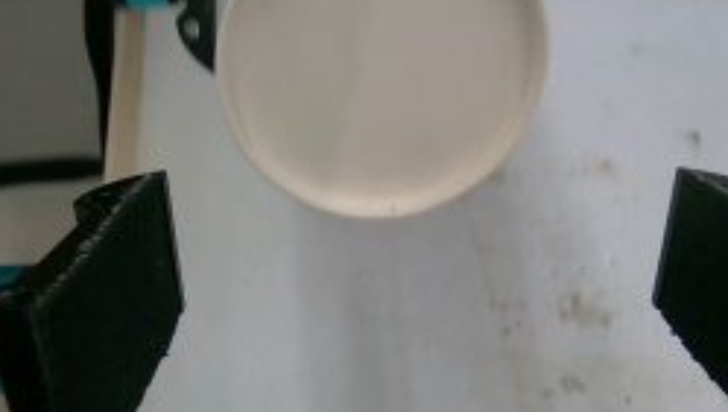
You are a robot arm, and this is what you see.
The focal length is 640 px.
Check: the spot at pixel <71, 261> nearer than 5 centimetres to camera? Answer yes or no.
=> No
